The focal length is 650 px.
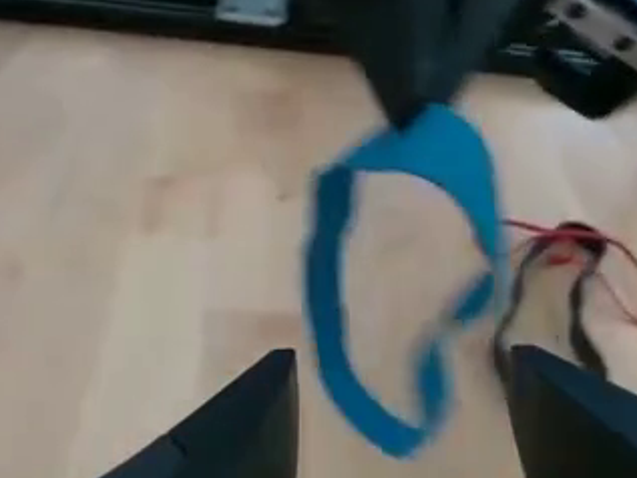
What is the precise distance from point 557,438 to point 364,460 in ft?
0.649

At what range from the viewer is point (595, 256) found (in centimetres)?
38.2

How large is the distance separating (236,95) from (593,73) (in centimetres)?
29.5

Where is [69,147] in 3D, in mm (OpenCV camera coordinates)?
(-152, -56, 403)

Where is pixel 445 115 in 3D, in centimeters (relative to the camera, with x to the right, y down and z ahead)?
(2.7, -2.6, 13.8)

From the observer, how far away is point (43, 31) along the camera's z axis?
1.666 feet

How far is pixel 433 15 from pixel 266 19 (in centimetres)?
40.3

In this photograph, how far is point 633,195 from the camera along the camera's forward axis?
1.458ft

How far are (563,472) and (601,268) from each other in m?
0.330

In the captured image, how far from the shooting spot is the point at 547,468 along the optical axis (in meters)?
0.088

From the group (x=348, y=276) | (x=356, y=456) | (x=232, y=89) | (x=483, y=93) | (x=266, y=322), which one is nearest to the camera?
(x=356, y=456)

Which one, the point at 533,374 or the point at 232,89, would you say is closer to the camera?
the point at 533,374

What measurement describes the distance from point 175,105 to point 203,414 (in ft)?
1.307

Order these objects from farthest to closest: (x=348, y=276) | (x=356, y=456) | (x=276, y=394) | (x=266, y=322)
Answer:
(x=348, y=276), (x=266, y=322), (x=356, y=456), (x=276, y=394)

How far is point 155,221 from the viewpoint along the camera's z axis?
1.193 ft

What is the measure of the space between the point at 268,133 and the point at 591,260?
22.1 centimetres

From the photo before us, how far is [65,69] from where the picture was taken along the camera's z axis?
470mm

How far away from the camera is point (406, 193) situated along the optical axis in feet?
1.348

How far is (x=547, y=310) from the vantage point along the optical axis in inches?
13.81

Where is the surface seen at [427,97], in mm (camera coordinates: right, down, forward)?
(23, -30, 139)

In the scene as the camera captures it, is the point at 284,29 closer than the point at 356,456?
No

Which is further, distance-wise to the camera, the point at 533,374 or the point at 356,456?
the point at 356,456

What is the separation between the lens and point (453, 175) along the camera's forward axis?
0.136m
